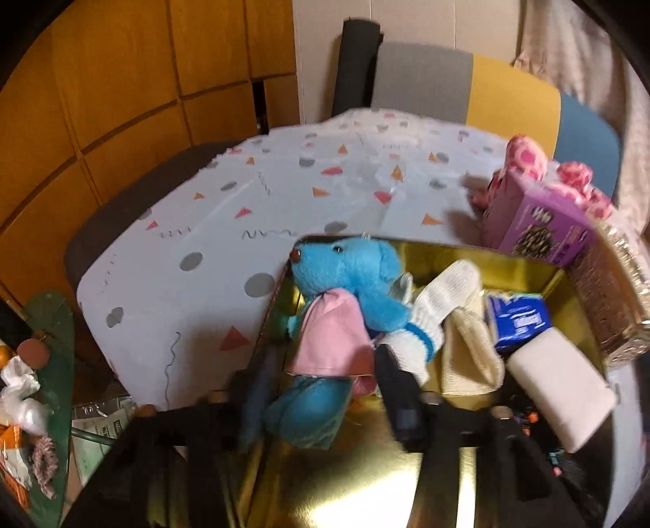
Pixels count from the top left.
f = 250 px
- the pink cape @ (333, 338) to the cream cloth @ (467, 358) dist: 0.105 m
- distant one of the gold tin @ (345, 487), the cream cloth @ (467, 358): the cream cloth
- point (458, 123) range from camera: 0.675 m
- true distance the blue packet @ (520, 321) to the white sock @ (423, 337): 0.109 m
